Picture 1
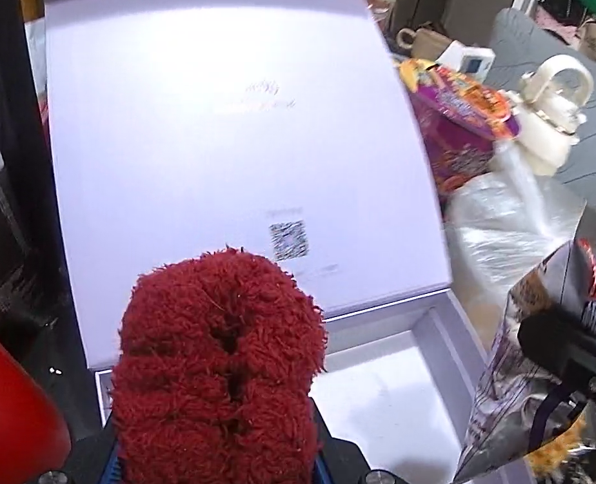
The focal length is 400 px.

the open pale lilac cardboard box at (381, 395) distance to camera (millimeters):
246
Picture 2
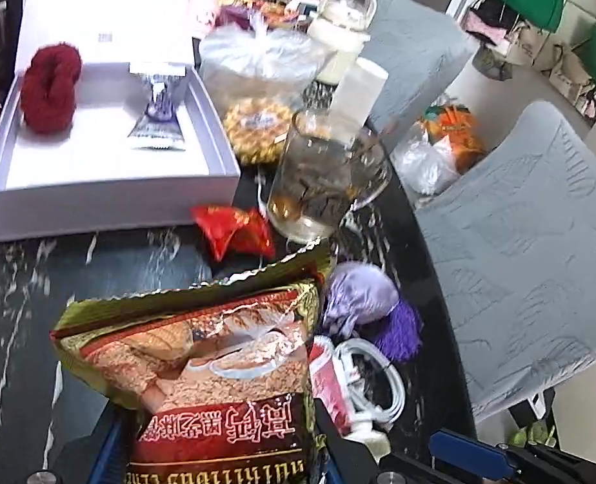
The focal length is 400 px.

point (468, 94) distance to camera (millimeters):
2025
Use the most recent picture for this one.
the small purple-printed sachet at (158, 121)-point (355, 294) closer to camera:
point (355, 294)
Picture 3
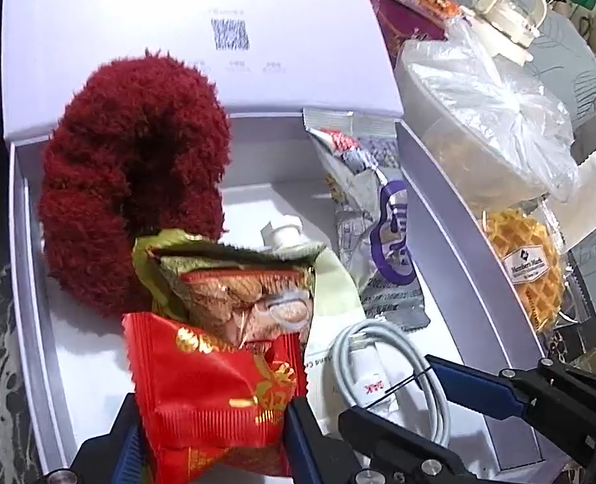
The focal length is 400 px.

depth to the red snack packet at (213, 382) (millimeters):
95
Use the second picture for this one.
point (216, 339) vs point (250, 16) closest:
point (216, 339)
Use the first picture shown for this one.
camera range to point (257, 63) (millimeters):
216
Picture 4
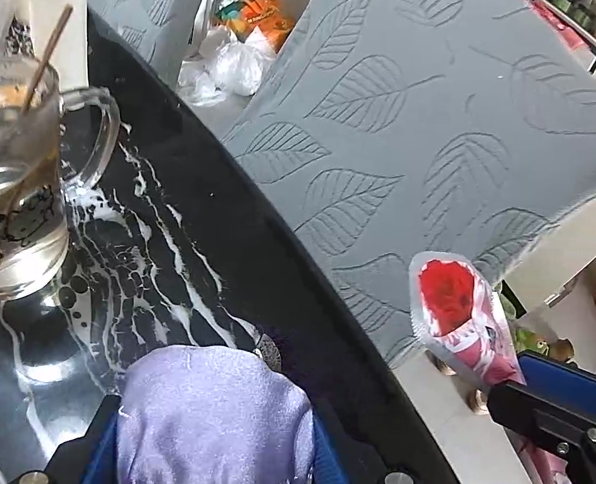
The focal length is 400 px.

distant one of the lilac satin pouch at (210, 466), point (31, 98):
point (31, 98)
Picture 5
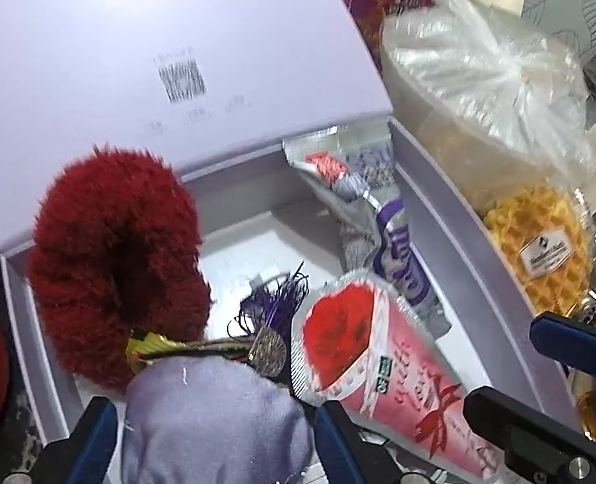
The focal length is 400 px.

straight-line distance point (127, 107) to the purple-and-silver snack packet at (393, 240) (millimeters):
135
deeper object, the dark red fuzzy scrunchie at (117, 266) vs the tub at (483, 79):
tub
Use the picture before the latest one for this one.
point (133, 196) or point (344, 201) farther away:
point (344, 201)
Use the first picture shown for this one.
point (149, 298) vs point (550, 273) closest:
point (149, 298)
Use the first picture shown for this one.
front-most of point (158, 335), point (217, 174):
point (158, 335)
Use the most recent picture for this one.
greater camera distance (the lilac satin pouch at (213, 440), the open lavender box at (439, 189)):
open lavender box
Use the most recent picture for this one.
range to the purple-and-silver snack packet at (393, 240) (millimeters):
181
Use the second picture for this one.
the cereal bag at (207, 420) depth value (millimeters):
83
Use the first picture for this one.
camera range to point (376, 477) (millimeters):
75
